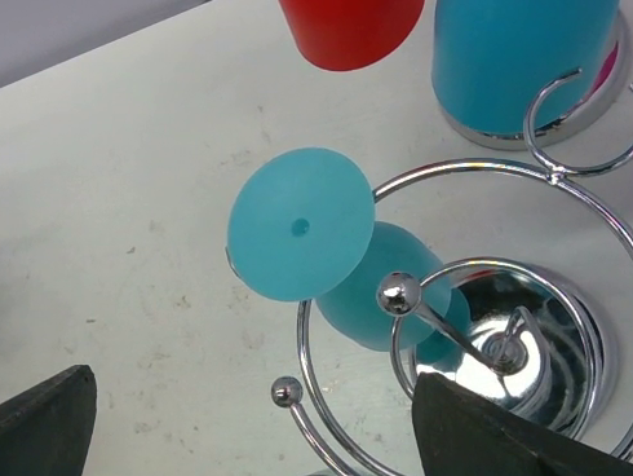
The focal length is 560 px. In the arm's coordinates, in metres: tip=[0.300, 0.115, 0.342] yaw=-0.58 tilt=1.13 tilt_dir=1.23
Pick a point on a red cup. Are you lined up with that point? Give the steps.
Red cup: pixel (349, 31)
Where the gripper would land if it went straight down: (447, 407)
Offset right in the image ≈ -0.009 m
Offset up in the image ≈ 0.200 m
Image right, in the arm's axes = (cos(yaw), sin(yaw)) = (cos(-0.58), sin(-0.58)) = (0.836, -0.548)
Image up, in the arm's axes = (-sin(yaw), cos(yaw)) = (0.548, 0.836)
Move = offset right × image right + offset up × image up = -0.009 × (0.836, -0.548) + 0.200 × (0.548, 0.836) = (0.102, 0.172) m
Target = tip + move = (0.300, 0.115) + (0.102, 0.172) = (0.402, 0.287) m
Length of the move = √(0.102² + 0.172²) = 0.200 m
Lined up (within 0.02 m)? 0.200 ≥ 0.02, so no
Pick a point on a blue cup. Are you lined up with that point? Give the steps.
Blue cup: pixel (512, 44)
Where the gripper would land if it went straight down: (447, 407)
Offset right in the image ≈ 0.072 m
Offset up in the image ≈ 0.146 m
Image right, in the arm's axes = (cos(yaw), sin(yaw)) = (cos(-0.58), sin(-0.58)) = (0.836, -0.548)
Image up, in the arm's axes = (-sin(yaw), cos(yaw)) = (0.548, 0.836)
Move = offset right × image right + offset up × image up = 0.072 × (0.836, -0.548) + 0.146 × (0.548, 0.836) = (0.140, 0.083) m
Target = tip + move = (0.300, 0.115) + (0.140, 0.083) = (0.440, 0.198) m
Length of the move = √(0.140² + 0.083²) = 0.163 m
Lined up (within 0.02 m)? 0.163 ≥ 0.02, so no
